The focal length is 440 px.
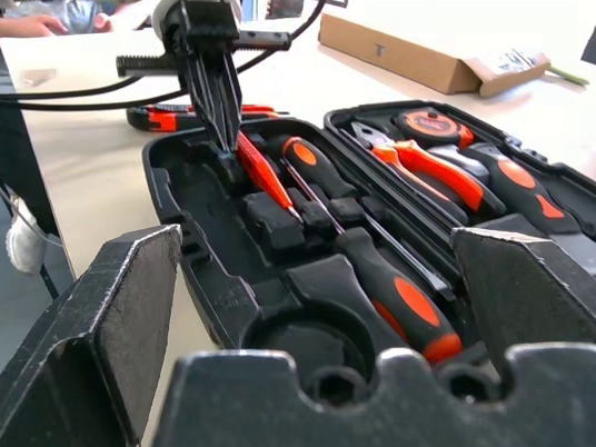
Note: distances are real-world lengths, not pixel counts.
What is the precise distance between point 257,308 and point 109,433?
0.132 metres

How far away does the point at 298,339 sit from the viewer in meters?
0.191

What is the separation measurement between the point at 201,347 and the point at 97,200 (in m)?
0.146

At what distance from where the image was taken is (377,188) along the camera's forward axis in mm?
276

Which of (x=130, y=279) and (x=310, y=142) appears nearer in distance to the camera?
(x=130, y=279)

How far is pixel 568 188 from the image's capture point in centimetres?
30.8

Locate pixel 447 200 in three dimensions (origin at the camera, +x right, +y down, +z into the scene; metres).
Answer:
(0.093, -0.014, 0.274)

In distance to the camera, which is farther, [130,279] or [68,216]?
[68,216]

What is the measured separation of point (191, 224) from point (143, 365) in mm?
170

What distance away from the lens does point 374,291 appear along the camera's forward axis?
0.209 m

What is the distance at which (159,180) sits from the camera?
261 mm

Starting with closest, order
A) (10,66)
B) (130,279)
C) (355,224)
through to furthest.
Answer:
(130,279), (355,224), (10,66)

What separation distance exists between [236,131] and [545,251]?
0.802 feet

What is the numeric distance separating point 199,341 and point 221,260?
0.046 m

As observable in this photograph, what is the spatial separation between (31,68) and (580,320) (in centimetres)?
60.8

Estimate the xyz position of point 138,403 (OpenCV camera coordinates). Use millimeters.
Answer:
(-25, 28, 68)

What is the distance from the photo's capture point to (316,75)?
56.2 centimetres

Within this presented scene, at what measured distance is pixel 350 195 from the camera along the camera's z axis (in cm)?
27.3

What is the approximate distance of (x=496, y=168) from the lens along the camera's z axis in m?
0.313

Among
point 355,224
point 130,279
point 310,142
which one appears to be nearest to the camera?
point 130,279

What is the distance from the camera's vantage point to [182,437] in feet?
0.141

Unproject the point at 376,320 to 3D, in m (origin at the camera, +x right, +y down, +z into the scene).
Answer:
(0.034, 0.042, 0.190)

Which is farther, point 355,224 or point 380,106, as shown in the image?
point 380,106
